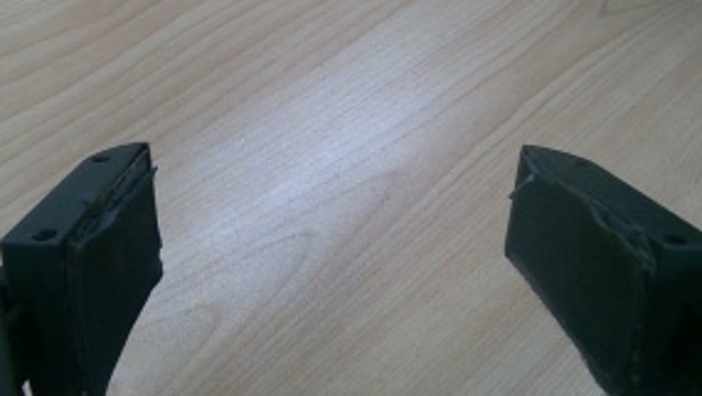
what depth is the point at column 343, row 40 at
about 22.2 centimeters
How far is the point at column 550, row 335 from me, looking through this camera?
about 18.6 centimeters
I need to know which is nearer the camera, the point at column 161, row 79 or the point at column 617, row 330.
the point at column 617, row 330
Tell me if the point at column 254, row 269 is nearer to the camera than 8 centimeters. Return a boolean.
false
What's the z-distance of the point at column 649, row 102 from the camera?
about 24.0 centimeters
